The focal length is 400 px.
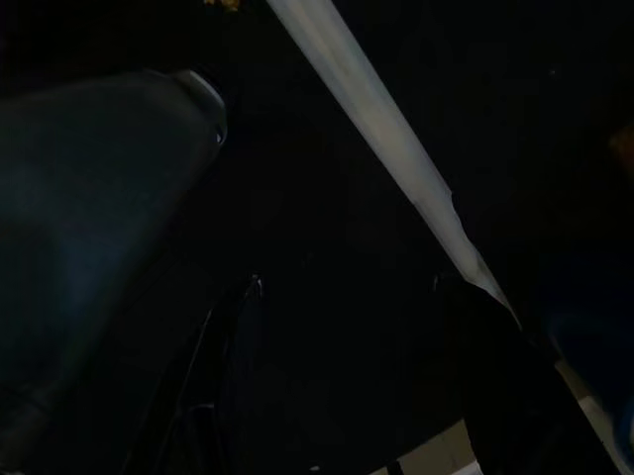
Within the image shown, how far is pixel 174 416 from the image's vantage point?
6.5cm

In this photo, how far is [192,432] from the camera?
0.214ft

